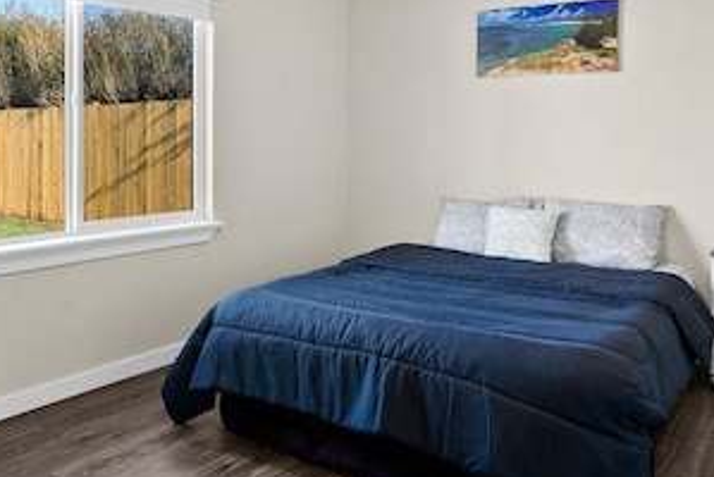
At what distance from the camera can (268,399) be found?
2.83 m

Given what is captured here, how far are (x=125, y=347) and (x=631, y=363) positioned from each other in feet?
7.85

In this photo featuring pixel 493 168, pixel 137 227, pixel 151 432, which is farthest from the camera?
pixel 493 168

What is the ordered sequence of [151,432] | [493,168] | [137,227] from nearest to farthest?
1. [151,432]
2. [137,227]
3. [493,168]

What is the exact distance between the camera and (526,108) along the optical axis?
4.39 meters

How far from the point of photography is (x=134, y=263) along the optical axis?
3.70 meters

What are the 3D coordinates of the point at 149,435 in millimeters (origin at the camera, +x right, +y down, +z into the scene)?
(-862, 792, 3067)

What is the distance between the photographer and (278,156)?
450 centimetres

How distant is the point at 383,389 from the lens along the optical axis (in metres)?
2.57

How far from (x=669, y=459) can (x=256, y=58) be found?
292cm

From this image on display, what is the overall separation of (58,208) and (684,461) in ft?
9.43

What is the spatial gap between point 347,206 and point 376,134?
559 mm

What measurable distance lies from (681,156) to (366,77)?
6.76 feet

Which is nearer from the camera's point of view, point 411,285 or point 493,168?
point 411,285

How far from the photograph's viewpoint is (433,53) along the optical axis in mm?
4675

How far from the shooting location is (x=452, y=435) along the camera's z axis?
8.03 feet

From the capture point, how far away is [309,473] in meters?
2.79

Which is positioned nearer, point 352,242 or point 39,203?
point 39,203

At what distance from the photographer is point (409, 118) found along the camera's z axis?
4.83 meters

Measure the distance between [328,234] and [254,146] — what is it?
0.98 metres

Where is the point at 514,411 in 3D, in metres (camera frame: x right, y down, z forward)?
(0.47, 0.51, 2.35)

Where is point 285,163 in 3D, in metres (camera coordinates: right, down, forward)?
(-0.46, -0.49, 4.57)

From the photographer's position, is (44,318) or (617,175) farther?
(617,175)
